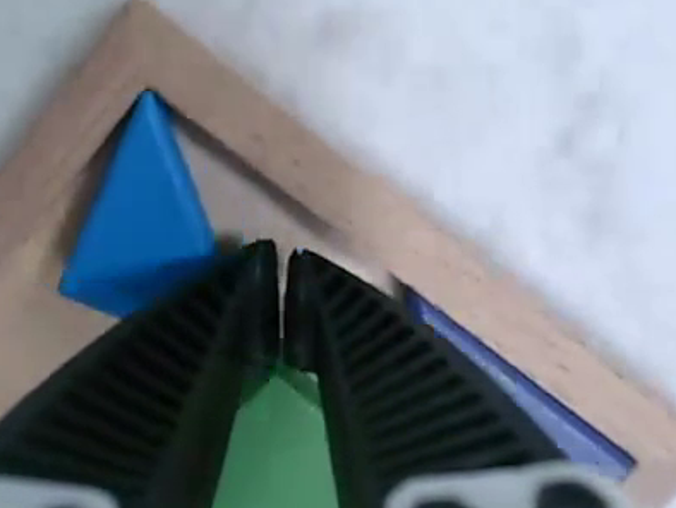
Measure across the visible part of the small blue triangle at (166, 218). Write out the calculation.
Actual size ≈ 1.8 cm
Endpoints: (99, 190), (213, 238)
Apparent size = √((213 − 99)² + (238 − 190)²) = 124 px
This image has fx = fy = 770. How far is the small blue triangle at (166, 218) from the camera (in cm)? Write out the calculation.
Distance = focal length × actual size ÷ apparent size = 770 × 1.8 ÷ 124 = 11.2 cm
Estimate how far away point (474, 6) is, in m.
0.12
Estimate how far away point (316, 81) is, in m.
0.12
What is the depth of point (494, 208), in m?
0.13
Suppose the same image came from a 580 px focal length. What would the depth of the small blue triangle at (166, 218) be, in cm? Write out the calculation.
Distance = focal length × actual size ÷ apparent size = 580 × 1.8 ÷ 124 = 8.4 cm
